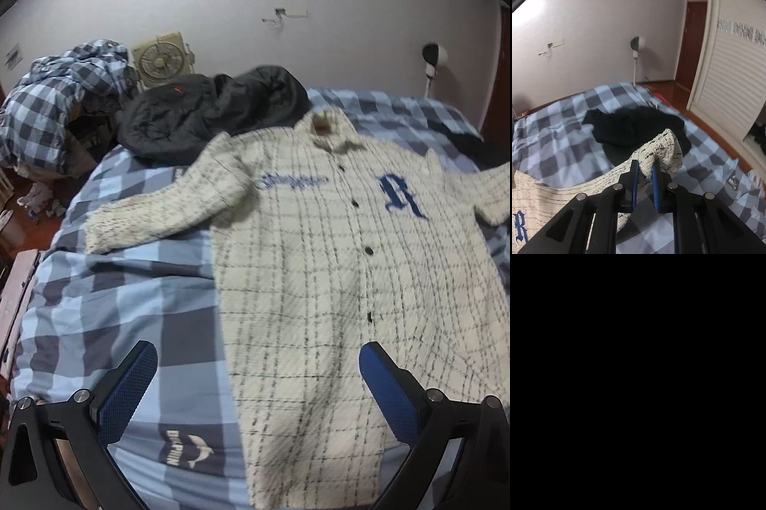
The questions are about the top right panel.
Pixel (613,76) is farther from the camera than the black garment at (636,127) by 131 cm.
In this photo, of pixel (700,211) and pixel (709,54), the more distant one is pixel (709,54).
In this photo, of pixel (650,192) and pixel (613,68), the more distant one is pixel (613,68).
